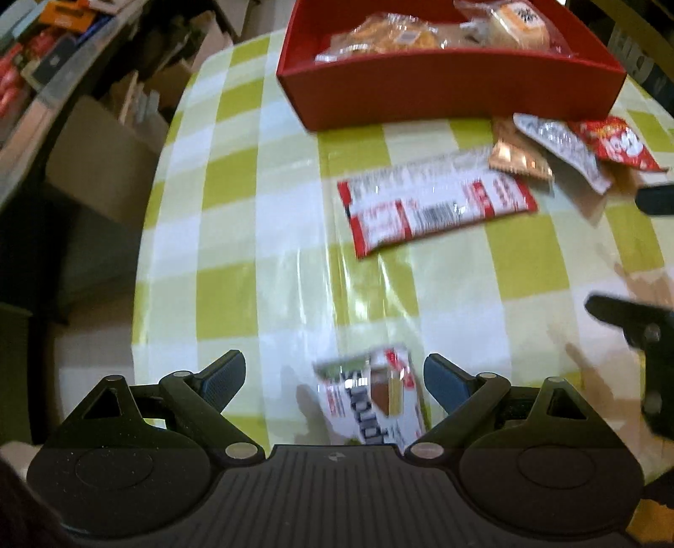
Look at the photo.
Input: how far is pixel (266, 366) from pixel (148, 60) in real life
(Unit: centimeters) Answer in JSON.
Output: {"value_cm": 69.4}
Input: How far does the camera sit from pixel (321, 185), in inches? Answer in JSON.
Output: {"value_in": 9.2}
